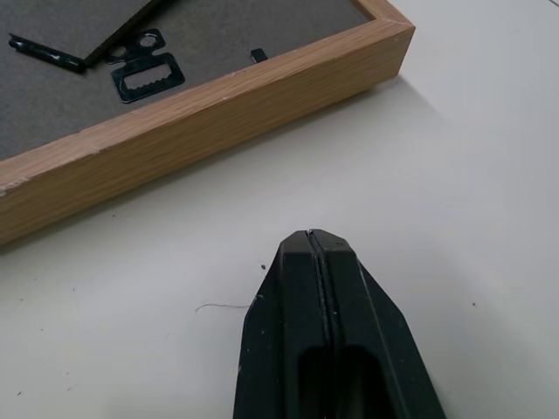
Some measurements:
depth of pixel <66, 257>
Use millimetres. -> 113 millimetres or so.
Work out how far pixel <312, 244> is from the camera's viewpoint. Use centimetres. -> Somewhere near 8.0 centimetres.
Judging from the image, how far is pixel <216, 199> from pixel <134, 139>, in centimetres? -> They're about 3.3 centimetres apart.
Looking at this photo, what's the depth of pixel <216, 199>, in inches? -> Looks like 4.8 inches.
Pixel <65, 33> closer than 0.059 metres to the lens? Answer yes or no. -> No
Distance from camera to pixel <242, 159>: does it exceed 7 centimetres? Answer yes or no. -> Yes
